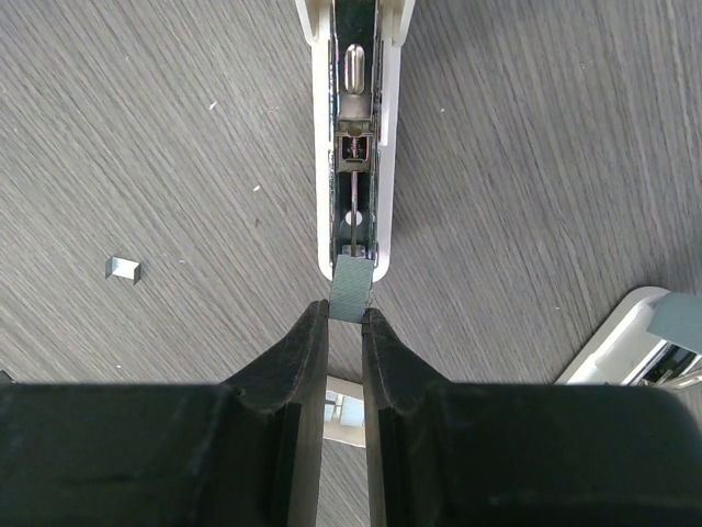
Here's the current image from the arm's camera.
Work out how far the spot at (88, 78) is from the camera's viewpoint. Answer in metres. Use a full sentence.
The depth of the spot at (88, 78) is 0.155 metres.
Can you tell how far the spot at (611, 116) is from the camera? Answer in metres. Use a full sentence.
Along the camera's viewing axis, the spot at (611, 116) is 0.158 metres out.
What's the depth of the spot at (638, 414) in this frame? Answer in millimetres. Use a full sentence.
The spot at (638, 414) is at a depth of 33 millimetres.
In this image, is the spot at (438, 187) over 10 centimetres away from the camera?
yes
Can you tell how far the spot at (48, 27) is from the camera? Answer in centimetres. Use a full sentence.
In this image, the depth of the spot at (48, 27) is roughly 14.8 centimetres.
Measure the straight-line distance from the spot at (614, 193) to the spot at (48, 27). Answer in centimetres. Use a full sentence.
As the crow flies, the spot at (614, 193) to the spot at (48, 27) is 21.9 centimetres.
